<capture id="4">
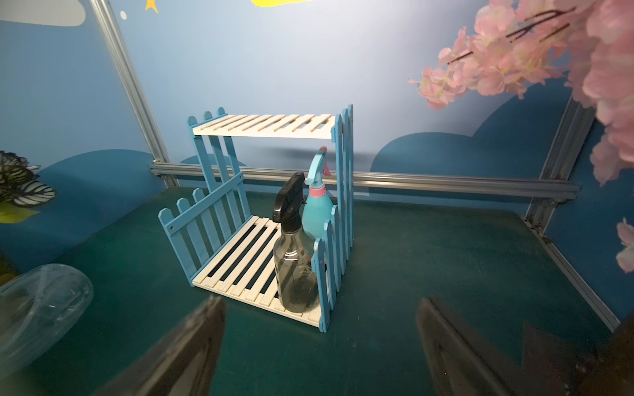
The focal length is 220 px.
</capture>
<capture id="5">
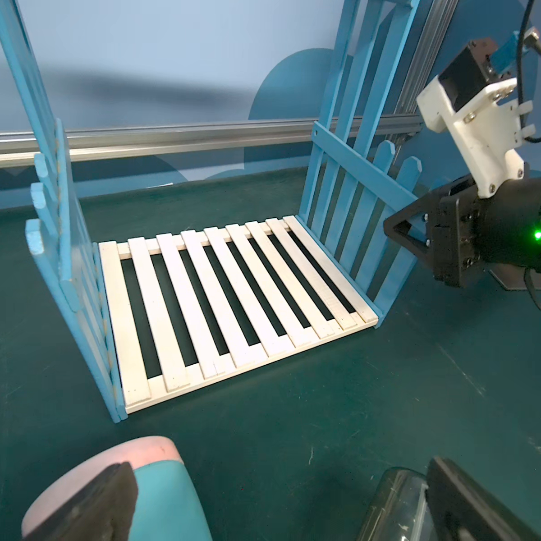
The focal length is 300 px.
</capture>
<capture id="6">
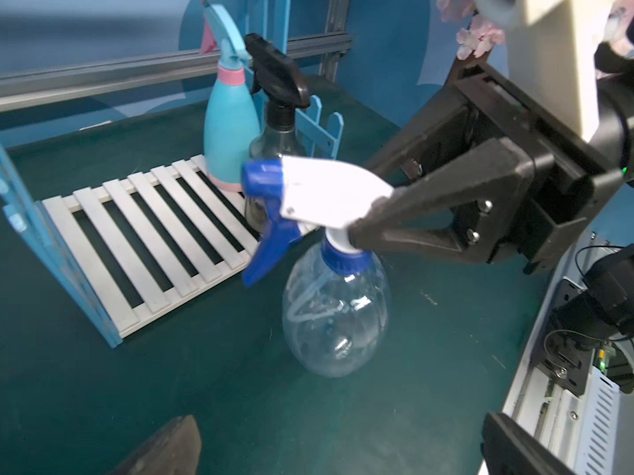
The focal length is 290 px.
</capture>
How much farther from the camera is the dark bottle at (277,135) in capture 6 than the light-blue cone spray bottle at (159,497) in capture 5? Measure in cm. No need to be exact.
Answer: 16 centimeters
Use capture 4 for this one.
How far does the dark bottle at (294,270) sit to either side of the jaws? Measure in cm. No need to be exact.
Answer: left: 4 centimeters
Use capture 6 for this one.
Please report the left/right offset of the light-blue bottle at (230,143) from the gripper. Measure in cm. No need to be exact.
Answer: left: 14 centimeters
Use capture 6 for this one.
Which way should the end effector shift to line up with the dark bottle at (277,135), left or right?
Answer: left
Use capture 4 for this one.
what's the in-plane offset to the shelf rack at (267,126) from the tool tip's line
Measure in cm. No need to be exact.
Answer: left: 9 centimeters, up: 0 centimeters
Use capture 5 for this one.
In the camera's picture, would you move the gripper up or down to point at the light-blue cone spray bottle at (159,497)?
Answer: down
